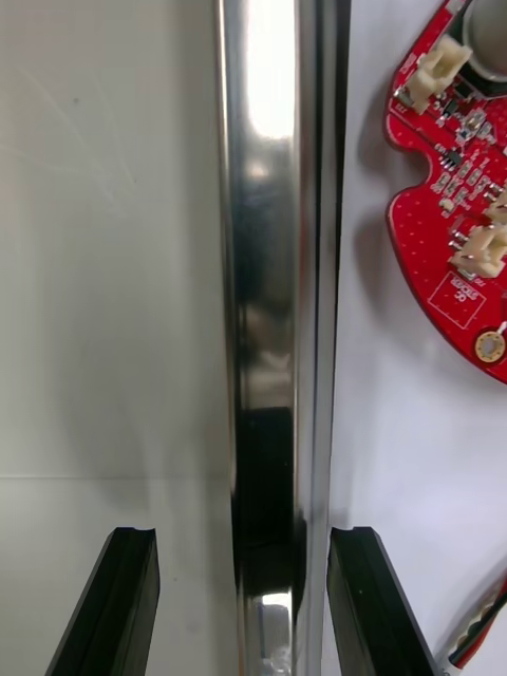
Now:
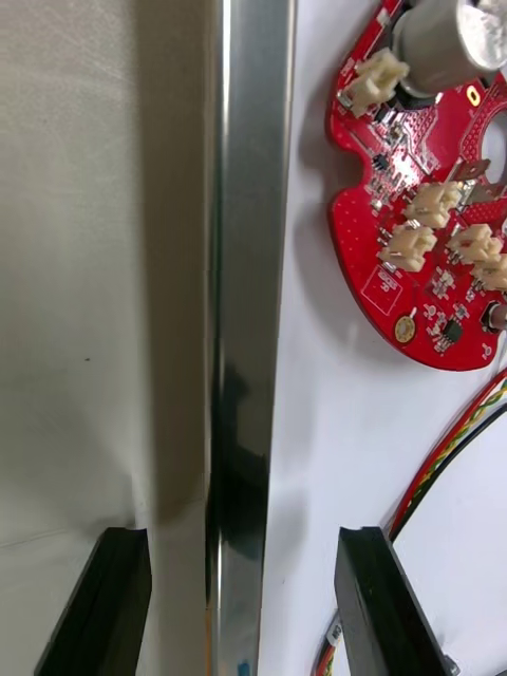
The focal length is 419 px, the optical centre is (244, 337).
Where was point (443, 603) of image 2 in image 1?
out of view
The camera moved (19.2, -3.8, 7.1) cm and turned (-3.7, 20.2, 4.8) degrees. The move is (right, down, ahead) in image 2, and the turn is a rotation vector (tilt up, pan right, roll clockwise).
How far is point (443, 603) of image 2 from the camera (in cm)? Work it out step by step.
Match in image 1: out of view, so can't triangulate
Depth ≈ 18.1 cm
